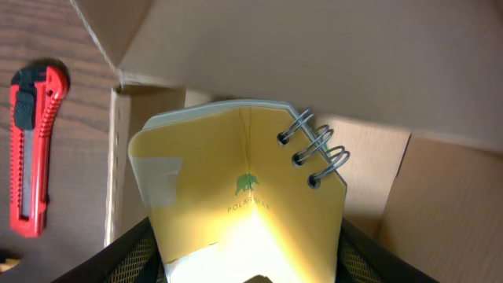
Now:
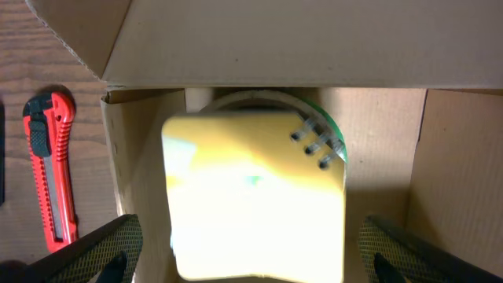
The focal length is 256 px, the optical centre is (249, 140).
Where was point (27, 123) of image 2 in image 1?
[15, 92]
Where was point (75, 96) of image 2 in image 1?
[72, 74]
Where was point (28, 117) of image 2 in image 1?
[17, 86]
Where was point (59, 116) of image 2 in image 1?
[50, 91]
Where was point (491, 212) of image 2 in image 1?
[451, 253]
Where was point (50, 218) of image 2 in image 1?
[19, 194]
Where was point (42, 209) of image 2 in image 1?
[12, 183]
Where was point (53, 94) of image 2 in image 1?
[49, 68]
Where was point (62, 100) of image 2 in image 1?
[57, 75]
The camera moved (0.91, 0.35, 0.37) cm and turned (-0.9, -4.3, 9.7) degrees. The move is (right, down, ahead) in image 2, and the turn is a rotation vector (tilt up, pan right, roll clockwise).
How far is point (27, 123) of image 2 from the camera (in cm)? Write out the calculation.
Match in image 1: (15, 92)
Lens distortion: small
With the camera's turn undone = (15, 92) rotated by (0.9, 4.3, -9.7) degrees = (43, 127)
Disparity in x = 43 - 27 = 16 px
Pixels from centre = 43 - 249 = -206 px
Depth = (focal length * move right - pixels from centre * move ahead) / disparity = (256 * 0.91 - (-206) * 0.37) / 16 = (232.96 - (-76.22)) / 16 = 309.18 / 16 = 19.3 cm
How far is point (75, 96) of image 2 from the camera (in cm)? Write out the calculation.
Match in image 1: (72, 74)
Lens distortion: small
With the camera's turn undone = (72, 74) rotated by (0.9, 4.3, -9.7) degrees = (90, 101)
Disparity in x = 90 - 75 = 15 px
Pixels from centre = 90 - 249 = -159 px
Depth = (focal length * move right - pixels from centre * move ahead) / disparity = (256 * 0.91 - (-159) * 0.37) / 15 = (232.96 - (-58.83)) / 15 = 291.79 / 15 = 19.5 cm
